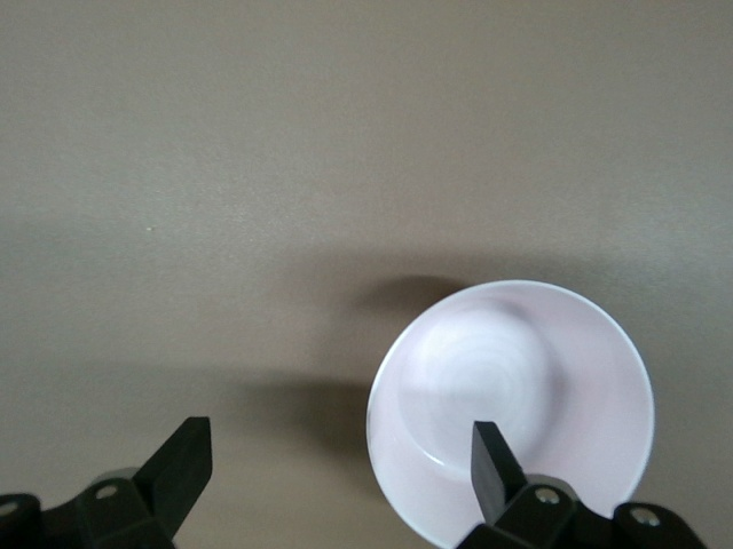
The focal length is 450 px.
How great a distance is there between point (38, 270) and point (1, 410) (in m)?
0.071

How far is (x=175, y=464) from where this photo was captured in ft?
0.406

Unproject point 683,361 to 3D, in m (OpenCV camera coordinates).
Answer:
(0.161, 0.043, 0.226)

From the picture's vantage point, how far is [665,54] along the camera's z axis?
21.8cm

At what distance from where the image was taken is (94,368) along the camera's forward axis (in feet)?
0.707

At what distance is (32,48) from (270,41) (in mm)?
111

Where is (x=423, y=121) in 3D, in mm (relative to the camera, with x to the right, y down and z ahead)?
(26, -77, 215)

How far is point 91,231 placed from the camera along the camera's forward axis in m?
0.212

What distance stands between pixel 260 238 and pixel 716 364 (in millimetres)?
240

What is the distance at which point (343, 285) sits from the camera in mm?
218

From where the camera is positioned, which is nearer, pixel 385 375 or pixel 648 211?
pixel 385 375

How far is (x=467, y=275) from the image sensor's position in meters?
0.220

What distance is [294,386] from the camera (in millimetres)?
220

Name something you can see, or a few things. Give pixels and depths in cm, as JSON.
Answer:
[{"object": "pink bowl", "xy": [510, 405], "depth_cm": 21.5}]

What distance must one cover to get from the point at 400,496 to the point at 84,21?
25.8cm

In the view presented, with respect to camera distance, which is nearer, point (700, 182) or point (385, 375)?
point (385, 375)

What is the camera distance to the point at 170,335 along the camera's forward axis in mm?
216
